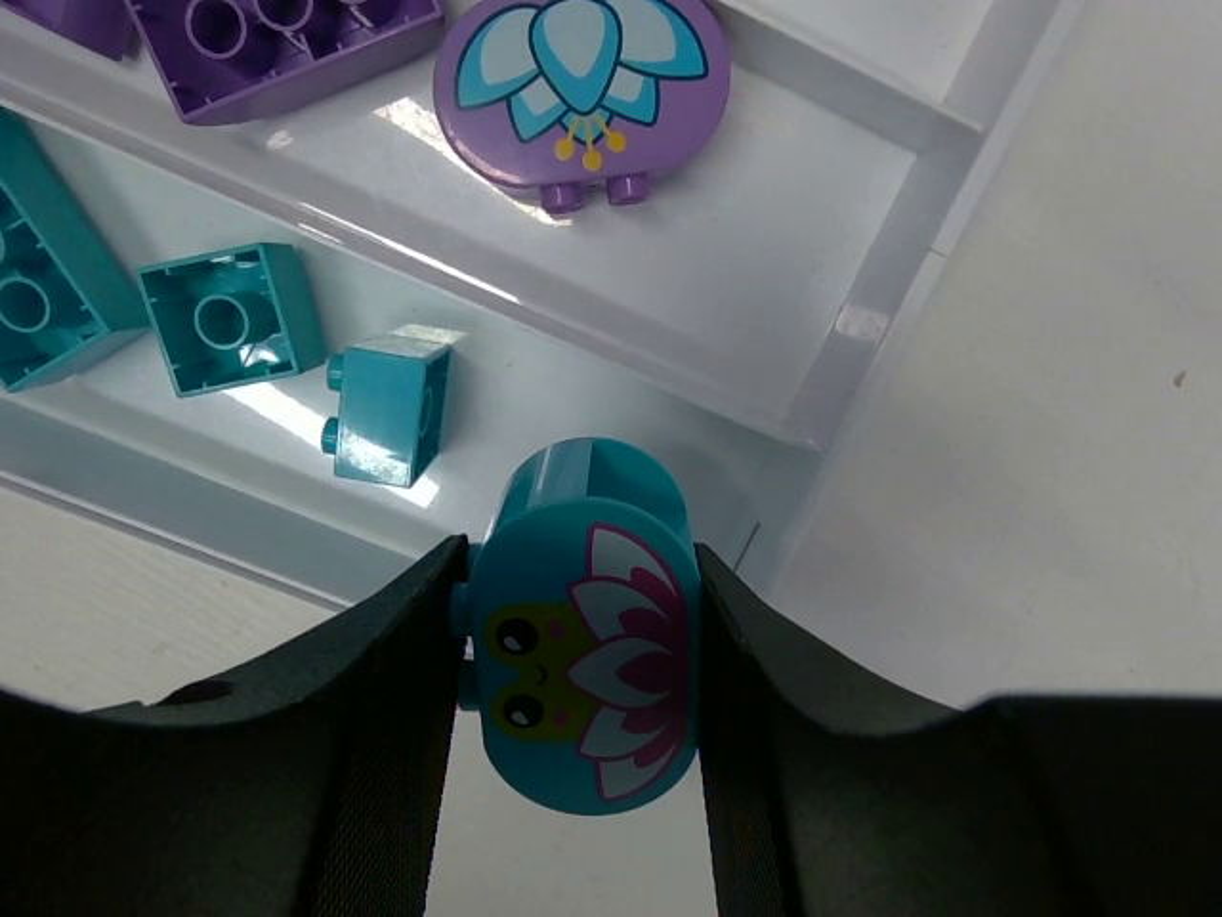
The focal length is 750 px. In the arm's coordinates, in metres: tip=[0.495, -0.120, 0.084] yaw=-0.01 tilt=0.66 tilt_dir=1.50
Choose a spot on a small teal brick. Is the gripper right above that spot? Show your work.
Small teal brick: pixel (392, 405)
Going straight down, the gripper lands at: (578, 552)
Error right in the image ≈ -0.043 m
Error up in the image ≈ 0.025 m
Image right, in the arm's axes = (cos(yaw), sin(yaw)) = (cos(-0.01), sin(-0.01)) = (1.000, -0.010)
Image up, in the arm's axes = (-sin(yaw), cos(yaw)) = (0.010, 1.000)
Move = error right * image right + error up * image up = -0.043 * (1.000, -0.010) + 0.025 * (0.010, 1.000) = (-0.043, 0.025) m
Target = tip + move = (0.495, -0.120) + (-0.043, 0.025) = (0.452, -0.095) m
Distance to move = sqrt((-0.043)^2 + 0.025^2) = 0.050 m
Lined up (within 0.02 m)? 0.050 >= 0.02, so no
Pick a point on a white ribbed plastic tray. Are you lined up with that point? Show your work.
White ribbed plastic tray: pixel (871, 316)
Going straight down, the gripper lands at: (578, 552)
Error right in the image ≈ 0.071 m
Error up in the image ≈ 0.046 m
Image right, in the arm's axes = (cos(yaw), sin(yaw)) = (cos(-0.01), sin(-0.01)) = (1.000, -0.010)
Image up, in the arm's axes = (-sin(yaw), cos(yaw)) = (0.010, 1.000)
Move = error right * image right + error up * image up = 0.071 * (1.000, -0.010) + 0.046 * (0.010, 1.000) = (0.071, 0.045) m
Target = tip + move = (0.495, -0.120) + (0.071, 0.045) = (0.566, -0.075) m
Distance to move = sqrt(0.071^2 + 0.045^2) = 0.084 m
Lined up (within 0.02 m)? 0.084 >= 0.02, so no
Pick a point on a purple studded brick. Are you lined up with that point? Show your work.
Purple studded brick: pixel (289, 39)
Going straight down, the gripper lands at: (578, 552)
Error right in the image ≈ -0.067 m
Error up in the image ≈ 0.107 m
Image right, in the arm's axes = (cos(yaw), sin(yaw)) = (cos(-0.01), sin(-0.01)) = (1.000, -0.010)
Image up, in the arm's axes = (-sin(yaw), cos(yaw)) = (0.010, 1.000)
Move = error right * image right + error up * image up = -0.067 * (1.000, -0.010) + 0.107 * (0.010, 1.000) = (-0.066, 0.108) m
Target = tip + move = (0.495, -0.120) + (-0.066, 0.108) = (0.429, -0.012) m
Distance to move = sqrt((-0.066)^2 + 0.108^2) = 0.127 m
Lined up (within 0.02 m)? 0.127 >= 0.02, so no
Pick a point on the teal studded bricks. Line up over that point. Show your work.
Teal studded bricks: pixel (239, 316)
Going straight down, the gripper lands at: (578, 552)
Error right in the image ≈ -0.084 m
Error up in the image ≈ 0.044 m
Image right, in the arm's axes = (cos(yaw), sin(yaw)) = (cos(-0.01), sin(-0.01)) = (1.000, -0.010)
Image up, in the arm's axes = (-sin(yaw), cos(yaw)) = (0.010, 1.000)
Move = error right * image right + error up * image up = -0.084 * (1.000, -0.010) + 0.044 * (0.010, 1.000) = (-0.084, 0.045) m
Target = tip + move = (0.495, -0.120) + (-0.084, 0.045) = (0.411, -0.075) m
Distance to move = sqrt((-0.084)^2 + 0.045^2) = 0.095 m
Lined up before the move (within 0.02 m)? 0.095 >= 0.02, so no
